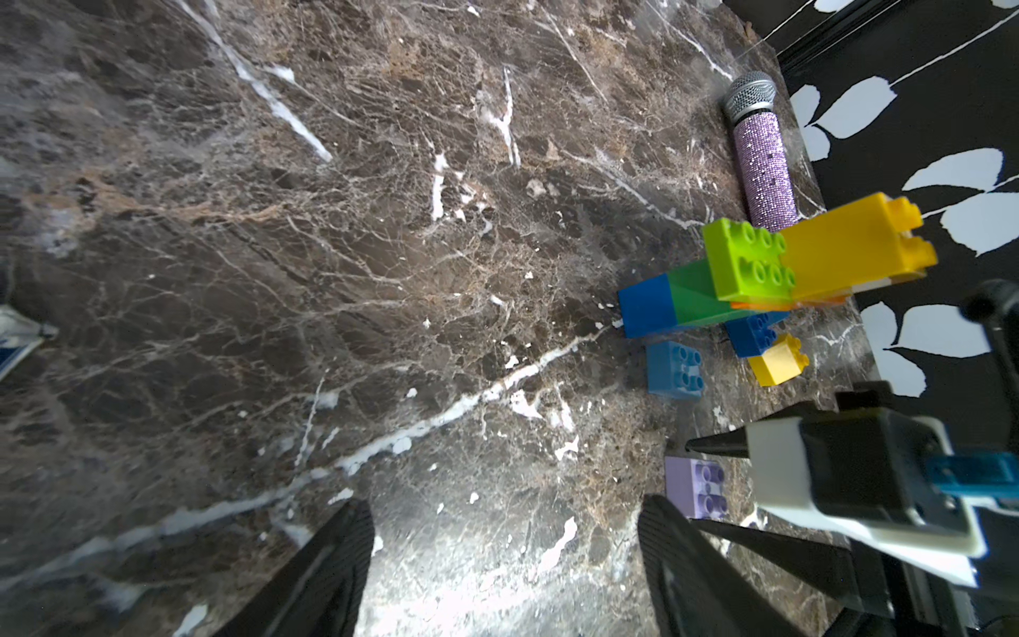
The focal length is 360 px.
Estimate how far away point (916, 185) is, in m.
0.551
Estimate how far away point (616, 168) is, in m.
0.289
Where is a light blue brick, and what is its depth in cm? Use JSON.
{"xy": [675, 368], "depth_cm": 23.7}
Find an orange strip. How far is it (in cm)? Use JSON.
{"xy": [771, 302], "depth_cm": 16.5}
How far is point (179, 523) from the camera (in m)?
0.113
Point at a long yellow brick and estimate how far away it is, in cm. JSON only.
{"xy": [848, 247], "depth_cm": 15.0}
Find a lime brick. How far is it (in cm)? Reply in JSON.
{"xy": [745, 259], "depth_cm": 15.0}
